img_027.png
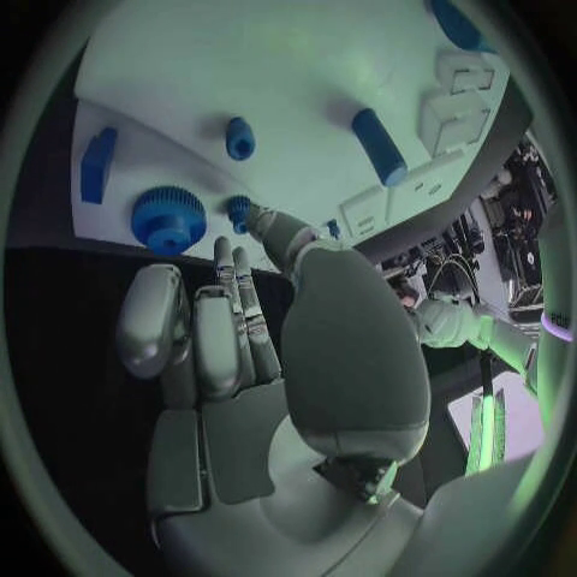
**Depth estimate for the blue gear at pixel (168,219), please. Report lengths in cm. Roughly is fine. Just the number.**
9

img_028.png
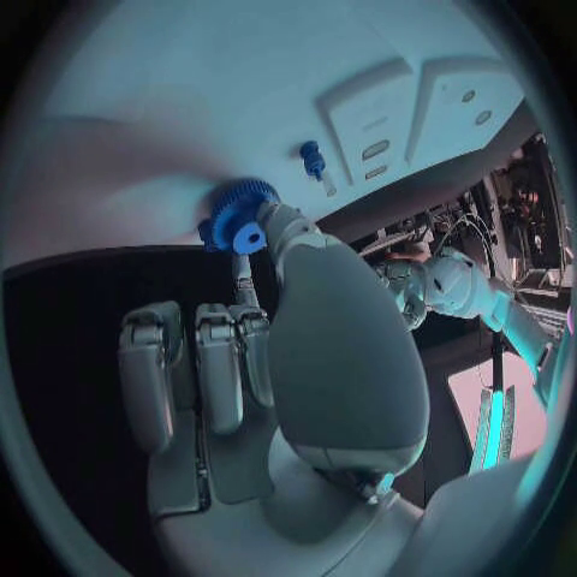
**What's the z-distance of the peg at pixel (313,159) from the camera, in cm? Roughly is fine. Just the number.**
9

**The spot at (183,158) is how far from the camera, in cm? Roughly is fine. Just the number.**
7

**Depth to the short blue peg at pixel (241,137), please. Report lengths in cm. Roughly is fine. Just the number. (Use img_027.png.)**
6

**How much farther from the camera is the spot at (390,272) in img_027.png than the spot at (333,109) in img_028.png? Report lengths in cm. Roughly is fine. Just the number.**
130

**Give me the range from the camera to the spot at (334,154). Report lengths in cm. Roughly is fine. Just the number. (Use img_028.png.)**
11

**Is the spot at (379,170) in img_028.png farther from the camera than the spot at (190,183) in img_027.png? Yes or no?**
Yes

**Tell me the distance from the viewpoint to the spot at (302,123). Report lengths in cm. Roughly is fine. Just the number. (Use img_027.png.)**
7

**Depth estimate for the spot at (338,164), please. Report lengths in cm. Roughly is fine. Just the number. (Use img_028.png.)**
12

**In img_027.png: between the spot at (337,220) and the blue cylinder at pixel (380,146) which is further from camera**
spot at (337,220)

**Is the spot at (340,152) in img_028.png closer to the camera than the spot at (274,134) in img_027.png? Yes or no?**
No

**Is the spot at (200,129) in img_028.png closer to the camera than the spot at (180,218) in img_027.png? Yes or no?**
Yes

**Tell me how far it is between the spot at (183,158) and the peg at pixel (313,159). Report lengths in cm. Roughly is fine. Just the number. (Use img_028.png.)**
8

